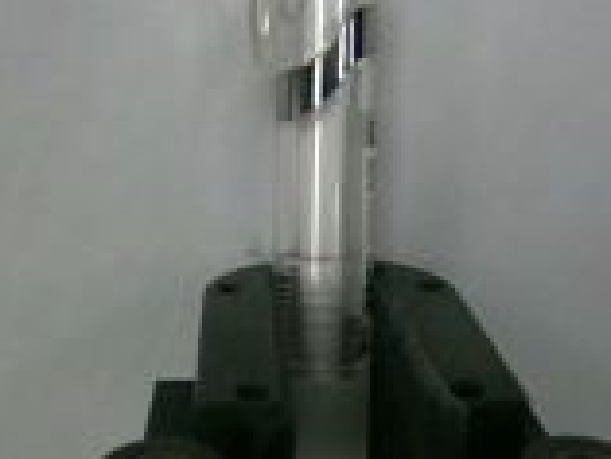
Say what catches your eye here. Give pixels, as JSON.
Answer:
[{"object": "clear pen", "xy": [317, 64]}]

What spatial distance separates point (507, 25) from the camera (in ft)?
0.35

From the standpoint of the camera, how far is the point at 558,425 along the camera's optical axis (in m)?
0.11

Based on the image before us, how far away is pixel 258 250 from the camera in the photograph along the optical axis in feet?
0.35

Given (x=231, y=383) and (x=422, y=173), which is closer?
(x=231, y=383)

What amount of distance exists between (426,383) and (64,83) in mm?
63

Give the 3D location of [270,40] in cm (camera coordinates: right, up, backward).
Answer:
(-0.4, 2.1, -9.7)

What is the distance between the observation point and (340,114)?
9.4 centimetres

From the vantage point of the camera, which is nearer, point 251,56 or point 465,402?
point 465,402

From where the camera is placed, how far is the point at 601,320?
0.355 ft

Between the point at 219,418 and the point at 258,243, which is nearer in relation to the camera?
the point at 219,418

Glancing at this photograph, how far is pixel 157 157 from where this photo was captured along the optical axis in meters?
0.11

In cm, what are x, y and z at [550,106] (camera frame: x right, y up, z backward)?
(3.0, 1.5, -10.6)

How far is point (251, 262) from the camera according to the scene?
10.6 cm

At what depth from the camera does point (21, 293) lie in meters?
0.11

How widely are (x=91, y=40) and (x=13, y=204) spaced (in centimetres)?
2.4
